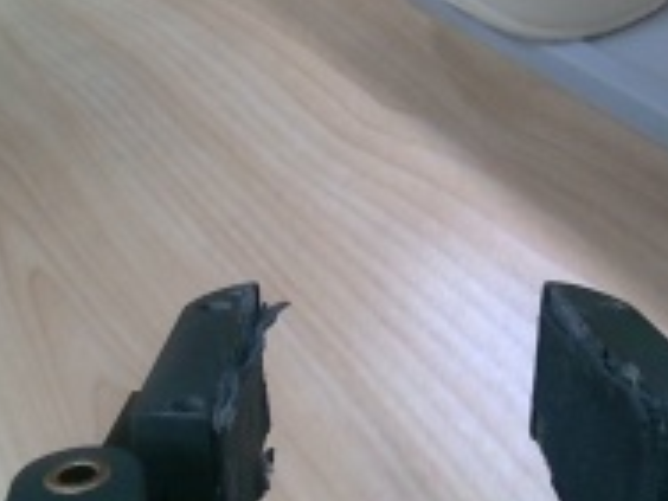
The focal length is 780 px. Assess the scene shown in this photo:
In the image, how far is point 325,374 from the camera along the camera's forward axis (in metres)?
0.208

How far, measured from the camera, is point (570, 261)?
20.5cm

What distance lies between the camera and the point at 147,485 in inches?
2.83

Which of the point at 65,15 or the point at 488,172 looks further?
the point at 65,15

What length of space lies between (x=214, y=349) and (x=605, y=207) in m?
0.155

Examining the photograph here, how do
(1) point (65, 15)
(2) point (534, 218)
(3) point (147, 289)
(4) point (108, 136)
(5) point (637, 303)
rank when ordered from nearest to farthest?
(5) point (637, 303) → (2) point (534, 218) → (3) point (147, 289) → (4) point (108, 136) → (1) point (65, 15)

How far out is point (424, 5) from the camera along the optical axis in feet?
0.920

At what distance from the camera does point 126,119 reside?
0.299 meters

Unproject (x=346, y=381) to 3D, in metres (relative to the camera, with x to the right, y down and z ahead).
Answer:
(0.003, 0.035, 0.204)

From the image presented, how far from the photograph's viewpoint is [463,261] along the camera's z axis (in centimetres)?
21.6

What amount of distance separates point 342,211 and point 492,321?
2.45 inches

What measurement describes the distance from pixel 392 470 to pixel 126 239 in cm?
12.7

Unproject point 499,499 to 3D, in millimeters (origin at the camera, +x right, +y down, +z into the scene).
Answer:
(38, 57, 174)

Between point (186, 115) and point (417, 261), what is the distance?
117 millimetres

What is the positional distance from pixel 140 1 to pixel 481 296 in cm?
22.1

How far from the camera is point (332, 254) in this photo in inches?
9.08

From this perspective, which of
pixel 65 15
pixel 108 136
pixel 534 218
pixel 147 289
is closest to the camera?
pixel 534 218

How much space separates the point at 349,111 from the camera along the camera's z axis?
26.4cm

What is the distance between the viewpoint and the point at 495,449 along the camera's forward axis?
181mm

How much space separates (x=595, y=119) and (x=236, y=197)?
114 mm

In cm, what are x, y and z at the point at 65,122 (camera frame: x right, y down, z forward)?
(-10.6, -5.0, 31.0)

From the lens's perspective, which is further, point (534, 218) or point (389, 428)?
point (534, 218)
